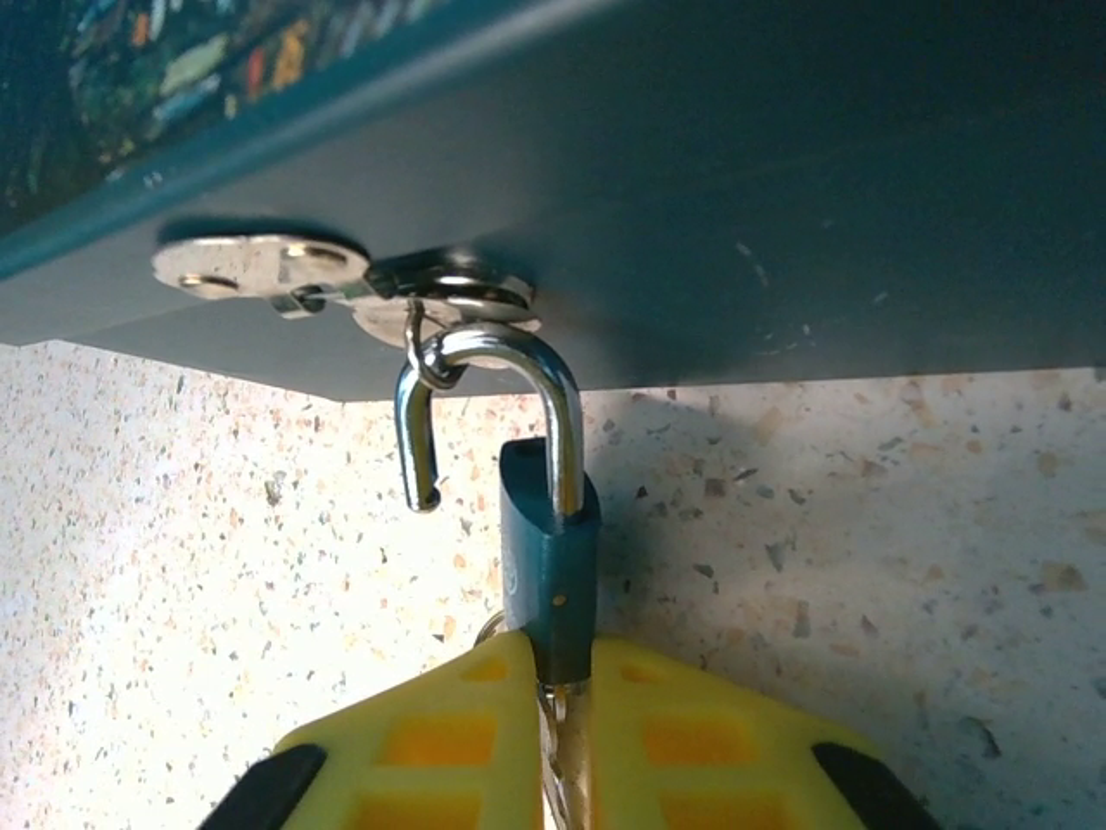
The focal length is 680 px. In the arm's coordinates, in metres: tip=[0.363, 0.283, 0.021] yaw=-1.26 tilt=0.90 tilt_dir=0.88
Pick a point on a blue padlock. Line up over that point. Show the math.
Blue padlock: at (550, 545)
Spot straight below the gripper: (606, 666)
Gap right in the image ≈ 0.008 m (measured in the arm's xy plane; from this camera angle, the point appears left of the landing spot)
Gap up in the image ≈ 0.015 m
Image right, in the arm's axes = (cos(yaw), sin(yaw)) = (cos(-1.26), sin(-1.26)) = (0.306, -0.952)
Image up, in the arm's axes = (-sin(yaw), cos(yaw)) = (0.952, 0.306)
Move = gap right · image right + gap up · image up = 0.008 · (0.306, -0.952) + 0.015 · (0.952, 0.306) = (0.017, -0.003) m
Target = tip + move = (0.363, 0.283) + (0.017, -0.003) = (0.380, 0.280) m
Distance to move = √(0.017² + (-0.003)²) = 0.017 m
Lined up already (within 0.02 m)? 0.017 < 0.02, so yes
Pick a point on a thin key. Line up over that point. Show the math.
Thin key: at (559, 761)
Spot straight below the gripper: (606, 666)
Gap right in the image ≈ -0.004 m
Gap up in the image ≈ -0.013 m
Image right, in the arm's axes = (cos(yaw), sin(yaw)) = (cos(-1.26), sin(-1.26)) = (0.306, -0.952)
Image up, in the arm's axes = (-sin(yaw), cos(yaw)) = (0.952, 0.306)
Move = gap right · image right + gap up · image up = -0.004 · (0.306, -0.952) + (-0.013) · (0.952, 0.306) = (-0.014, 0.000) m
Target = tip + move = (0.363, 0.283) + (-0.014, 0.000) = (0.349, 0.283) m
Distance to move = √((-0.014)² + 0.000²) = 0.014 m
Lined up already (within 0.02 m)? 0.014 < 0.02, so yes
